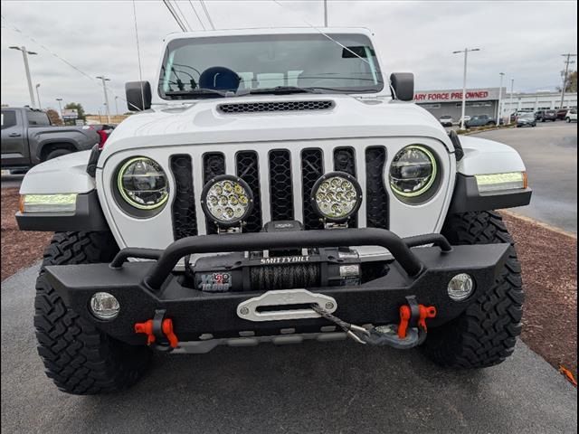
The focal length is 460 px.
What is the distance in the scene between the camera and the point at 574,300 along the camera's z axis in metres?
3.60

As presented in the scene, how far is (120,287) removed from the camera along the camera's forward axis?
179cm

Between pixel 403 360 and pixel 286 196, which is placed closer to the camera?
pixel 286 196

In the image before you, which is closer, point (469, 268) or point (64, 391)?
point (469, 268)

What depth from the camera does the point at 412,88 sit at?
352 centimetres

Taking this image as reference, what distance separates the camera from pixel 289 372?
280cm

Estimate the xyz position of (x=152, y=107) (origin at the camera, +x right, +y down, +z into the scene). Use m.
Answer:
(-1.01, -0.81, 3.37)

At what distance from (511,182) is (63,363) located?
7.87ft

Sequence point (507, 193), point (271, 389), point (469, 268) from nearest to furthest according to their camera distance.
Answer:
point (469, 268) < point (507, 193) < point (271, 389)

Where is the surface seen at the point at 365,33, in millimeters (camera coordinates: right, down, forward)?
(627, -1504, 3764)

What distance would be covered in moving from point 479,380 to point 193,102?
2564mm

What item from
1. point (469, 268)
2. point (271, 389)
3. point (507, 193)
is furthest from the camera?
point (271, 389)

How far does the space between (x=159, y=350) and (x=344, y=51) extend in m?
2.60

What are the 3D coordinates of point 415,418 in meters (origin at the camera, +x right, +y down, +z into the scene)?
(0.65, 1.03, 2.35)

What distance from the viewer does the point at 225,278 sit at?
1929 mm

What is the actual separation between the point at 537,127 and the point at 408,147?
43.5 m

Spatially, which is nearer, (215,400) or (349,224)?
(349,224)

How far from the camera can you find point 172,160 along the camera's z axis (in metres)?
2.07

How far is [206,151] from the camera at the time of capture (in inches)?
80.7

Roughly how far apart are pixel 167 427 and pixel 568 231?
5402mm

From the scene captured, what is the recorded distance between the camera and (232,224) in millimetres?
1974

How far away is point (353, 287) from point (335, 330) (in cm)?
30

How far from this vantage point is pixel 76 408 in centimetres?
252
